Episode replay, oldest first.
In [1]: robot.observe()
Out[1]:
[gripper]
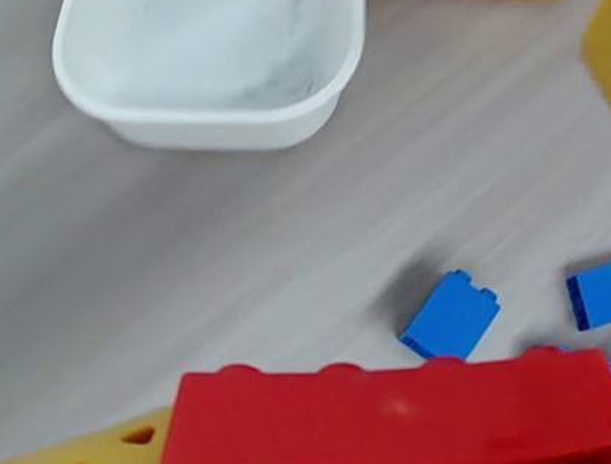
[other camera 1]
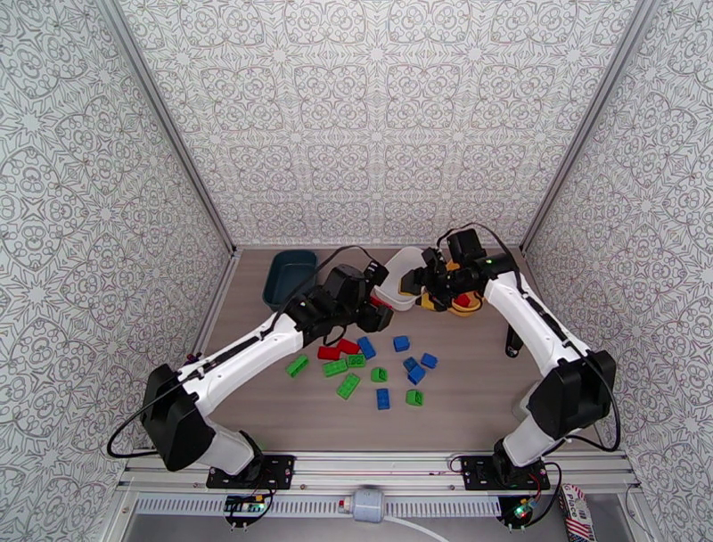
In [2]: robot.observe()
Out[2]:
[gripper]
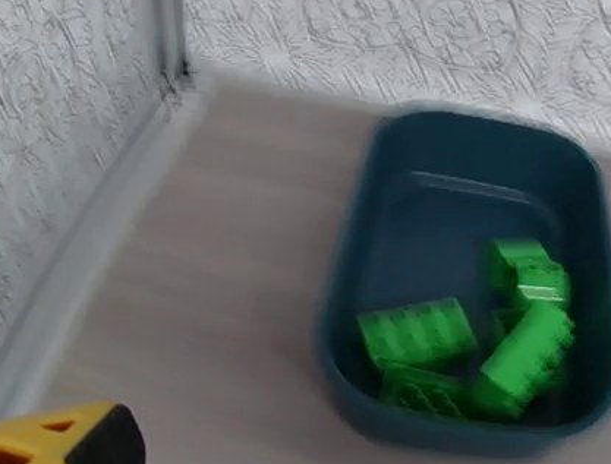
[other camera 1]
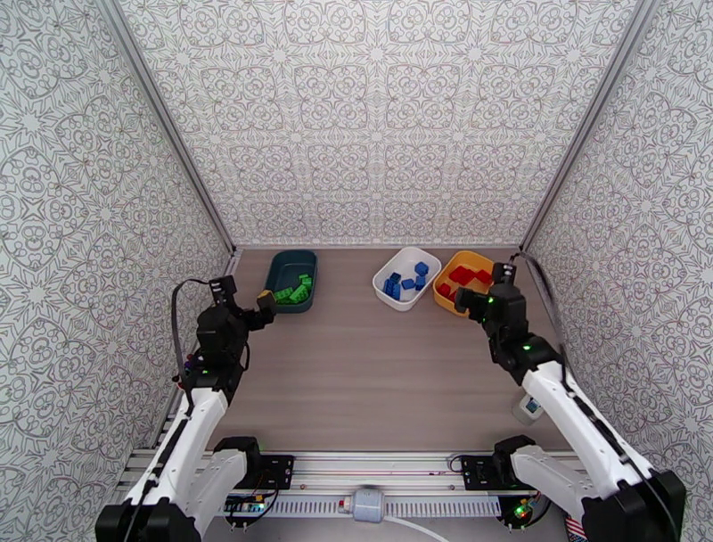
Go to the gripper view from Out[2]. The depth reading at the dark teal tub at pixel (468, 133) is 42.5 cm.
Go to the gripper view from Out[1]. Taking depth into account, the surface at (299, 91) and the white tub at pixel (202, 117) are 9.1 cm apart.
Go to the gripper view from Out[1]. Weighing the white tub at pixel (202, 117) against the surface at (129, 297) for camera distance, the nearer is the white tub at pixel (202, 117).
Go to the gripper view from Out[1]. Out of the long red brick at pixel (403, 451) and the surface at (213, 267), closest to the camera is the long red brick at pixel (403, 451).
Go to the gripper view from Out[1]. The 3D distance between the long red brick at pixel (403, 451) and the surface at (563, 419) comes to 2.1 cm.
